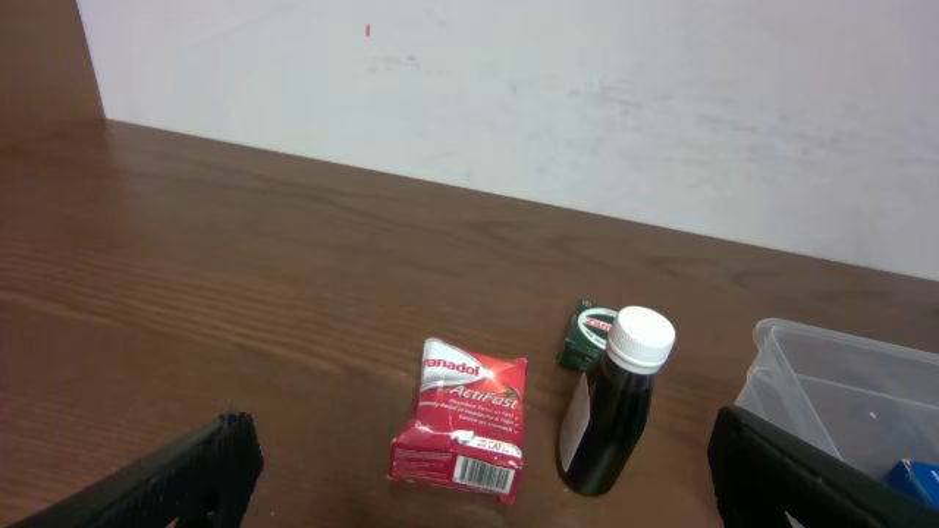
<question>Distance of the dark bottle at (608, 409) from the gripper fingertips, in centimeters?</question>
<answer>Around 16.5 centimeters to the dark bottle at (608, 409).</answer>
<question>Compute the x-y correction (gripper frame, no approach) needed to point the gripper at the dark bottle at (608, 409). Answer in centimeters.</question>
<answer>It's 6.8 centimeters to the right and 9.9 centimeters down in the gripper's frame.</answer>
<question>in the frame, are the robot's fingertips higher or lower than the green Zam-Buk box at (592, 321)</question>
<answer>The robot's fingertips are lower in the frame.</answer>
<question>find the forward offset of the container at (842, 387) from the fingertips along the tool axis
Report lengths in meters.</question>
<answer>Close to 0.154 meters.</answer>
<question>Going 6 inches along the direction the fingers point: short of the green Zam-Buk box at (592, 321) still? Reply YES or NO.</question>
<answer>YES.</answer>
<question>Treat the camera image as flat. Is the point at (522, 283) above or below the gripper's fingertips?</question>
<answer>In the camera image, the point at (522, 283) is above the gripper's fingertips.</answer>
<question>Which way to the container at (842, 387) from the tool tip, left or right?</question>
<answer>Going by the photo, right.</answer>
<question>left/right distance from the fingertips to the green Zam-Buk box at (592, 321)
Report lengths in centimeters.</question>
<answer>Estimate: 9.2 centimeters to the right.</answer>
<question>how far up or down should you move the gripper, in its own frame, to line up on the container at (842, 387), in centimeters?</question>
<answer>The up/down offset of the container at (842, 387) from the tool axis, in gripper coordinates, is 12.0 centimeters down.</answer>
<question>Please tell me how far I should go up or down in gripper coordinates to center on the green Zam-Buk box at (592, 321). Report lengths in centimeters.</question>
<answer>It's 13.1 centimeters down.</answer>
